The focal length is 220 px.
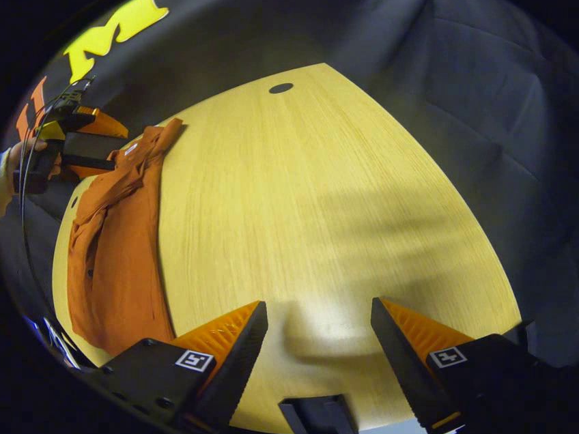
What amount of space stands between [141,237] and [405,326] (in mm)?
335

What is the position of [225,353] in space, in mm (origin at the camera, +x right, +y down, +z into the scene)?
(-33, 73, 83)

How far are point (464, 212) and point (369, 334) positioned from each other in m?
0.166

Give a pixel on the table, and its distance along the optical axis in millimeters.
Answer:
(323, 209), 223 millimeters

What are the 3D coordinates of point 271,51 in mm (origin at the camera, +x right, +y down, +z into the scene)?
(-66, -471, 404)

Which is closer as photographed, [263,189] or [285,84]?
[263,189]

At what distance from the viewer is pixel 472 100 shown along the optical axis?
12.81 inches

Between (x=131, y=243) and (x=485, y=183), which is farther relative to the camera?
(x=485, y=183)

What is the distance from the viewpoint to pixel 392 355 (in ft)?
0.293

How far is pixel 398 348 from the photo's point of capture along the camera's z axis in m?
0.083

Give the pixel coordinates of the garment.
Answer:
(115, 250)

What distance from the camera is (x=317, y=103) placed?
1.117 ft

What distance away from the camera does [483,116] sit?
321 millimetres

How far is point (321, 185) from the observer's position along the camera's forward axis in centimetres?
24.1

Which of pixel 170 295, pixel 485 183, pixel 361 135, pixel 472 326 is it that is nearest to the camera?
pixel 472 326

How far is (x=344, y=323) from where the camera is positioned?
0.159m

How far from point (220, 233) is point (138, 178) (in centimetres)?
25.2

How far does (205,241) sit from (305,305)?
0.141 m

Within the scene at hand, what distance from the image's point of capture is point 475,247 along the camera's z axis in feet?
0.500
